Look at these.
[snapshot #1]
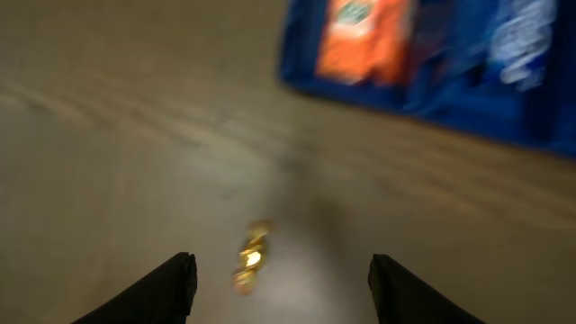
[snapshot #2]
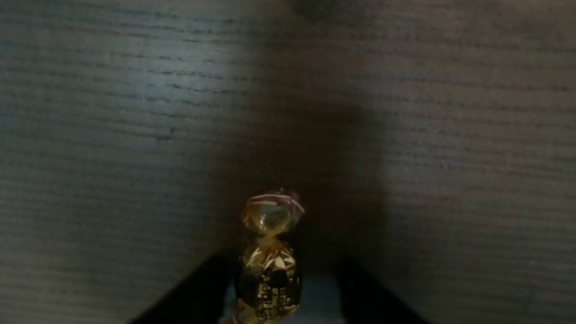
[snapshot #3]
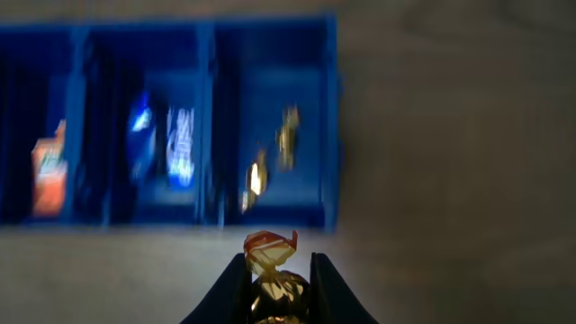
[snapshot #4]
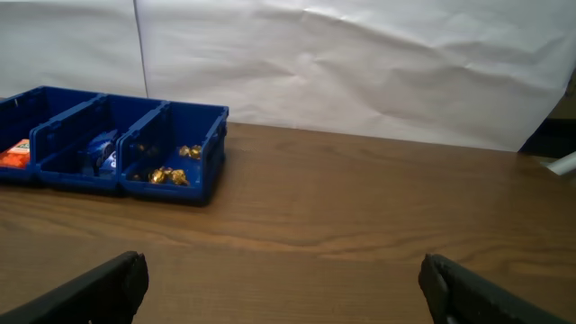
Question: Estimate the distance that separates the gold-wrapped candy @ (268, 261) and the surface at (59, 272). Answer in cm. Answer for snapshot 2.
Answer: About 7.3 cm.

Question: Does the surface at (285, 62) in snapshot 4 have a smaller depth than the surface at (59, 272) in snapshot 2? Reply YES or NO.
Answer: NO.

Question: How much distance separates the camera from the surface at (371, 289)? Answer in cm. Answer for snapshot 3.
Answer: About 27.8 cm.

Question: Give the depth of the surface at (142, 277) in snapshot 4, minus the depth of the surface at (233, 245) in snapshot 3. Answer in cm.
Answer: -19.4 cm.

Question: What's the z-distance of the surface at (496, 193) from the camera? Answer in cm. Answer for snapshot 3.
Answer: About 28.2 cm.

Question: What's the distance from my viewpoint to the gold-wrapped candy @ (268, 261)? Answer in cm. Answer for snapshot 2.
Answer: About 7.8 cm.

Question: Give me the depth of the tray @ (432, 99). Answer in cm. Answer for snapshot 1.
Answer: About 20.3 cm.

